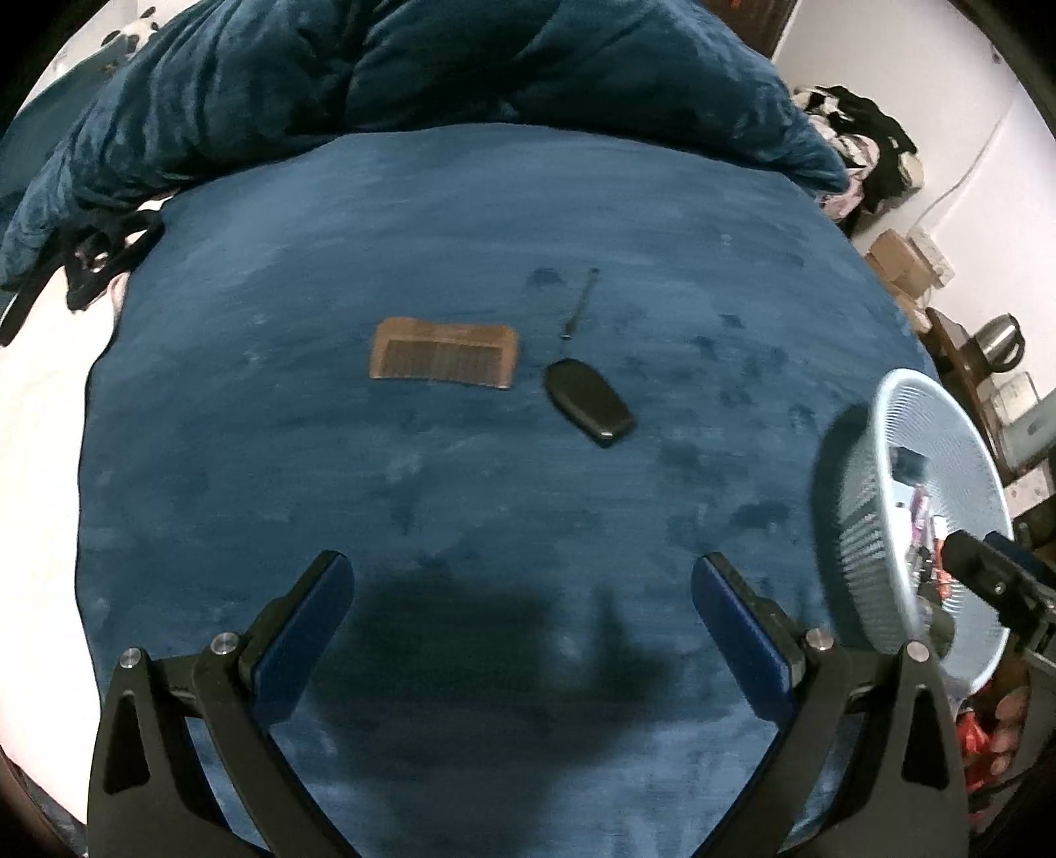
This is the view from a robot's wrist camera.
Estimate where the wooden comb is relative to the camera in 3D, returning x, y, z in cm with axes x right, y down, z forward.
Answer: (-7.6, -6.1, 25.1)
